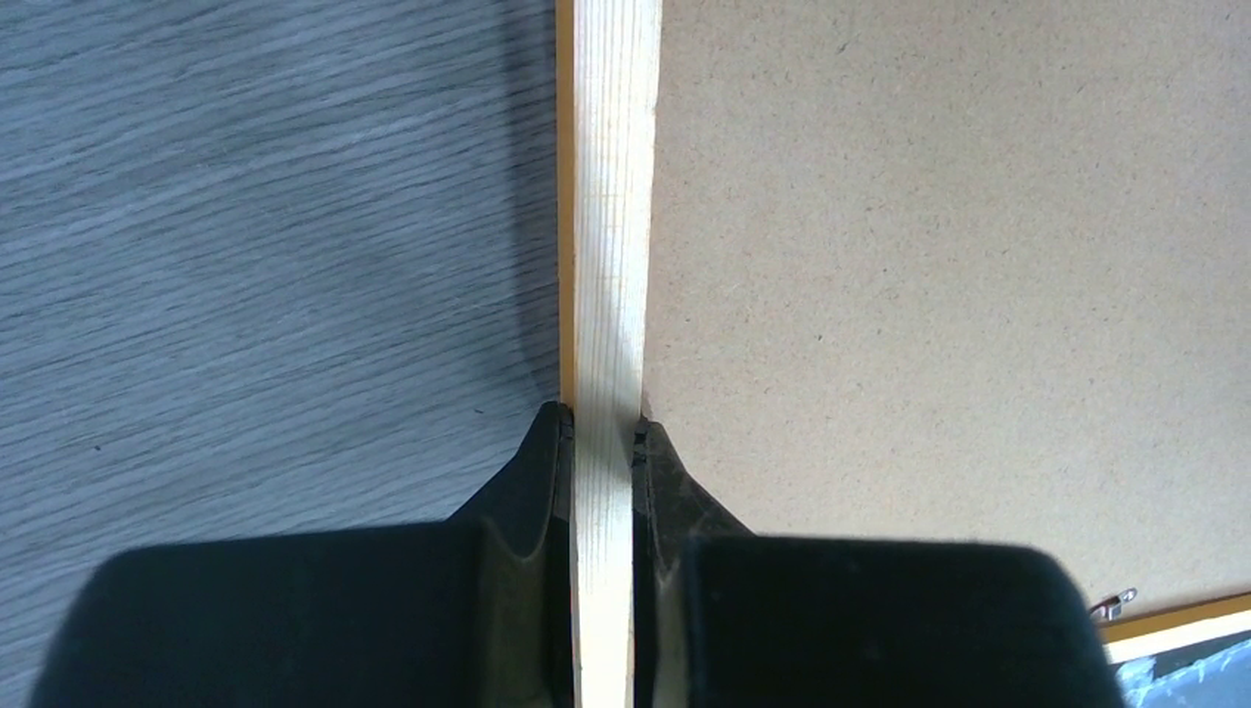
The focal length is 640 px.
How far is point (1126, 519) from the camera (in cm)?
21.8
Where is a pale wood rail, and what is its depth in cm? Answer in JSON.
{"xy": [608, 221], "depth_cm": 12.0}
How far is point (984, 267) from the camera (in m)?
0.156
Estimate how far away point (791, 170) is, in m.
0.134
